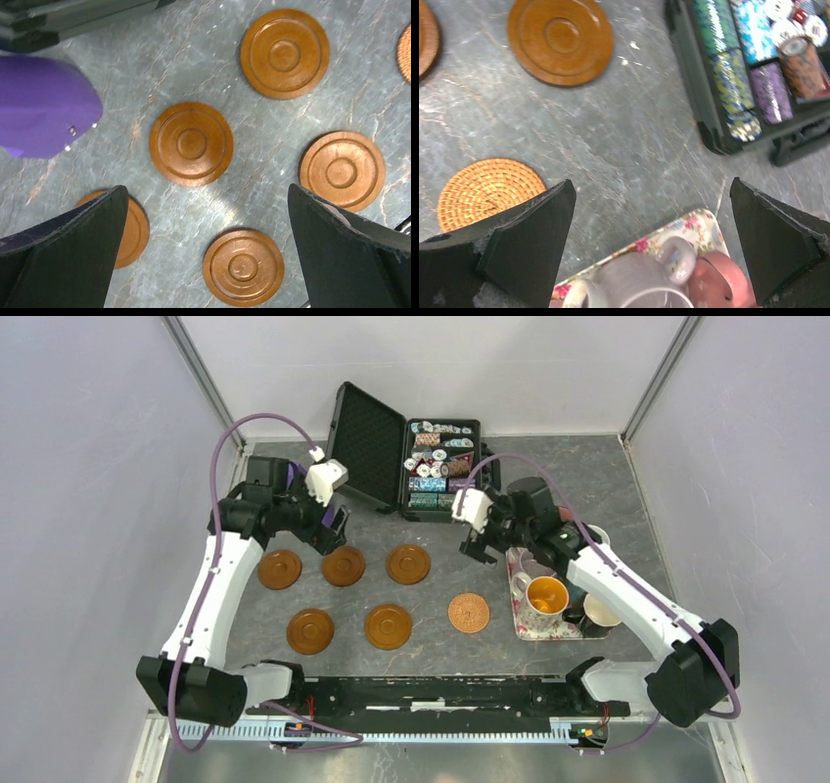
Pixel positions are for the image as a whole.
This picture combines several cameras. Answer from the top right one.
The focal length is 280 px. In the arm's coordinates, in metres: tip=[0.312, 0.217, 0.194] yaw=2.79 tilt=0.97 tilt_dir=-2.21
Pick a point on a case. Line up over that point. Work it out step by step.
Case: at (692, 83)
Where the gripper would land: (594, 173)
Offset right in the image ≈ 0.113 m
Offset up in the image ≈ 0.110 m
Image right, in the arm's axes = (cos(yaw), sin(yaw)) = (cos(2.79), sin(2.79)) = (-0.939, 0.344)
Image up, in the arm's axes = (-sin(yaw), cos(yaw)) = (-0.344, -0.939)
Move = offset right × image right + offset up × image up = 0.113 × (-0.939, 0.344) + 0.110 × (-0.344, -0.939) = (-0.144, -0.064) m
New position = tip + move = (0.312, 0.217) + (-0.144, -0.064) = (0.168, 0.153) m
Distance to move = √((-0.144)² + (-0.064)²) = 0.158 m
Lined up already (within 0.02 m)? 0.158 ≥ 0.02, so no
